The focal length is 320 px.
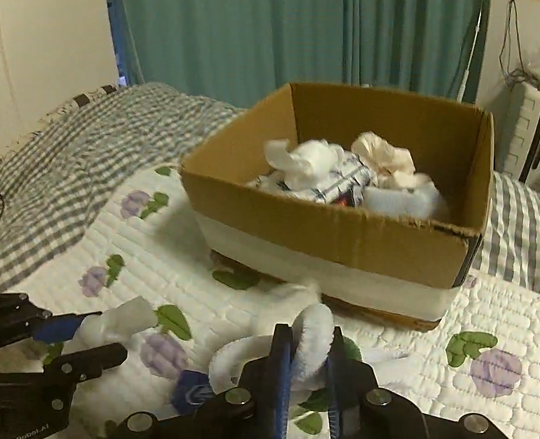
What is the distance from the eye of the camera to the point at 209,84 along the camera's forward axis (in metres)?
1.224

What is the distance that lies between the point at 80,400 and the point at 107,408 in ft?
0.102

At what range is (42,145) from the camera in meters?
0.645

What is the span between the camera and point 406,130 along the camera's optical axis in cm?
30.2

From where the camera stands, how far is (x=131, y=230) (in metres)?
0.354

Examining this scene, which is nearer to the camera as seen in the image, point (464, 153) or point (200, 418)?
point (200, 418)

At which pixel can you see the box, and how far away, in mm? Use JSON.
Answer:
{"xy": [348, 236], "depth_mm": 182}

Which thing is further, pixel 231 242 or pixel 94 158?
pixel 94 158

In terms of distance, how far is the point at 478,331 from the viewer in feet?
0.685

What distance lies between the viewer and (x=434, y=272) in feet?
0.549

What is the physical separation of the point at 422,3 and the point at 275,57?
1.026m

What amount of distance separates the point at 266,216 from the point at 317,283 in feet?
0.211

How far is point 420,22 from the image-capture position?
1.560 metres

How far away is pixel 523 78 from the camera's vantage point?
3.869ft

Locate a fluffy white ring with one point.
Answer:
[314,344]

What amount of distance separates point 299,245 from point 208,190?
0.077 metres

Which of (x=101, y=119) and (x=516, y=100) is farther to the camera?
(x=516, y=100)

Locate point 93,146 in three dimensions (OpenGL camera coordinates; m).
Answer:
(-0.332, 0.141, -0.526)

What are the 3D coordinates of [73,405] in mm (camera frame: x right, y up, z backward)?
(-179, -153, -206)
